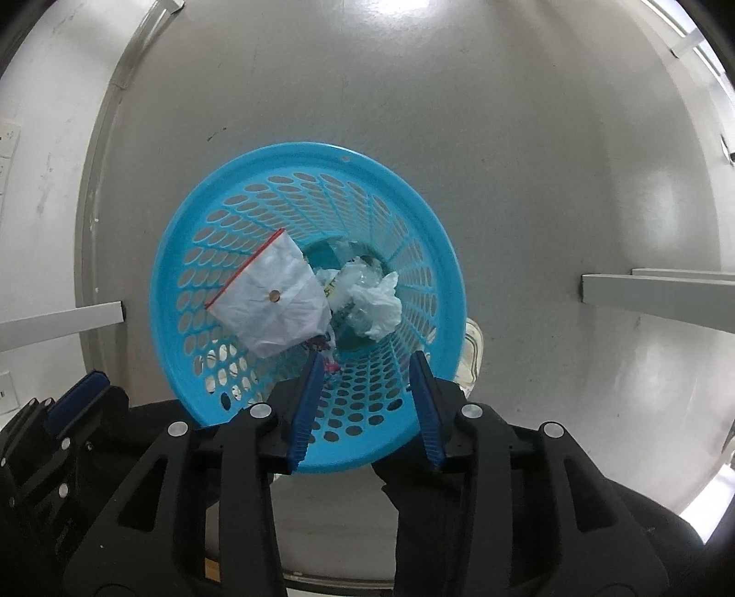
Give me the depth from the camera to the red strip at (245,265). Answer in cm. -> The depth is 30.4 centimeters.
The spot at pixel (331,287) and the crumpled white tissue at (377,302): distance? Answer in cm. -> Around 6.7 centimeters, point to point.
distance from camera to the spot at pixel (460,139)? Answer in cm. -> Around 41.5 centimeters.
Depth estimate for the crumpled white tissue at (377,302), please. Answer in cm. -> About 36.4 centimeters.
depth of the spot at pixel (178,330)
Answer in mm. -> About 231 millimeters.
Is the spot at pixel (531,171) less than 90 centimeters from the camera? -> yes
